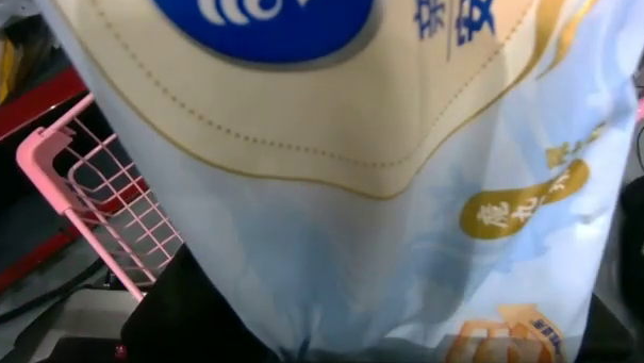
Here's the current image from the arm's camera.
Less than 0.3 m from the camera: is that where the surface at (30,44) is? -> no
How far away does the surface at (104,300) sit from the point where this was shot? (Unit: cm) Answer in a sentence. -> Relative to the camera, the surface at (104,300) sits at a depth of 74.9 cm.
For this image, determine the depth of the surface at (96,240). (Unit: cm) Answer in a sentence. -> Along the camera's viewing axis, the surface at (96,240) is 33.4 cm out.
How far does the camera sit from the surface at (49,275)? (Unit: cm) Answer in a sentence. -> Along the camera's viewing axis, the surface at (49,275) is 92.8 cm out.
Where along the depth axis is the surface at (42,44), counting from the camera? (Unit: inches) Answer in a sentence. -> From where the picture was taken, the surface at (42,44) is about 21.4 in away.
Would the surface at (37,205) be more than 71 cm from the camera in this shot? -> yes
